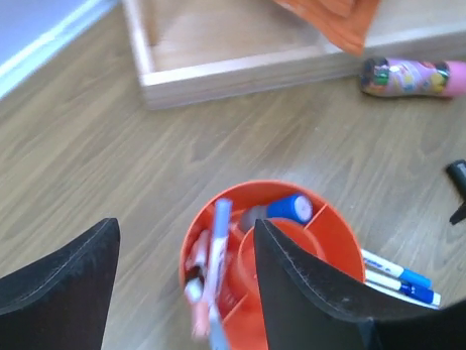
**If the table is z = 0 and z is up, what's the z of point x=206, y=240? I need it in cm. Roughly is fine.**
8 cm

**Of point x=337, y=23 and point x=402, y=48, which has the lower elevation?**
Point x=402, y=48

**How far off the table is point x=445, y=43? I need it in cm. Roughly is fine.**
3 cm

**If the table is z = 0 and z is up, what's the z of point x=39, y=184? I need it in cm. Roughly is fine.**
0 cm

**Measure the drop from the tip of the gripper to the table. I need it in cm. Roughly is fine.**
27 cm

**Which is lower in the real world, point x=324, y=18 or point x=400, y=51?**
Point x=400, y=51

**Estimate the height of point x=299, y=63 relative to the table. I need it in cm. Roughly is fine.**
4 cm

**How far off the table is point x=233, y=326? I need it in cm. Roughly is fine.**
8 cm

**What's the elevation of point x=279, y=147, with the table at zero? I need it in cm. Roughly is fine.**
0 cm

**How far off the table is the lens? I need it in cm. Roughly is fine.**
41 cm

